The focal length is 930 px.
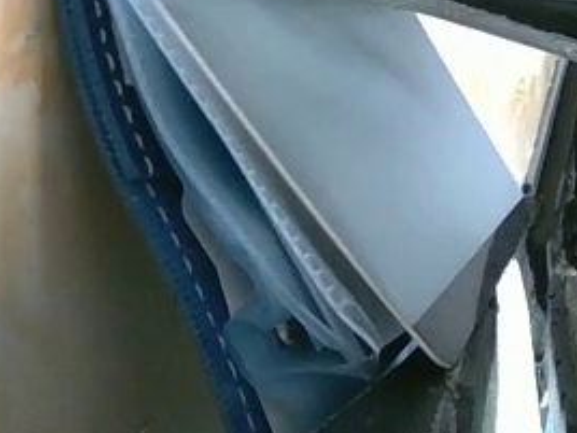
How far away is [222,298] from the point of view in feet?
0.396

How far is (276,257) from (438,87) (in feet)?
0.219

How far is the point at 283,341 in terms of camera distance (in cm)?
12.2

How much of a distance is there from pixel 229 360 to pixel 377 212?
28mm

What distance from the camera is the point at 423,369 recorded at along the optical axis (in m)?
0.102

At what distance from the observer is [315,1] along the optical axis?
146 mm

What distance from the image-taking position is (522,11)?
144 millimetres

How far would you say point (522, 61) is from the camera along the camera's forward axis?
13.80 inches

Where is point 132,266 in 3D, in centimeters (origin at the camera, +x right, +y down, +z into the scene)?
(-1.9, 0.6, 12.9)

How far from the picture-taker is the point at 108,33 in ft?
0.369

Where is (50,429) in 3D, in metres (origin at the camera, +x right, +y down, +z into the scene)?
(-0.026, 0.024, 0.117)

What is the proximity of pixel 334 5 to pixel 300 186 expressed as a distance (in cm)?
4.6

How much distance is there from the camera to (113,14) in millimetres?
112

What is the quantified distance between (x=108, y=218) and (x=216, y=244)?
1.4cm

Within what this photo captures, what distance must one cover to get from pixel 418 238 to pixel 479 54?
169 mm

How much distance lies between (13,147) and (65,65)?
12 millimetres

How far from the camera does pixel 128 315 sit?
12.8 centimetres

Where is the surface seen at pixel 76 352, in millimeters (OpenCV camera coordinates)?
(-24, 16, 120)
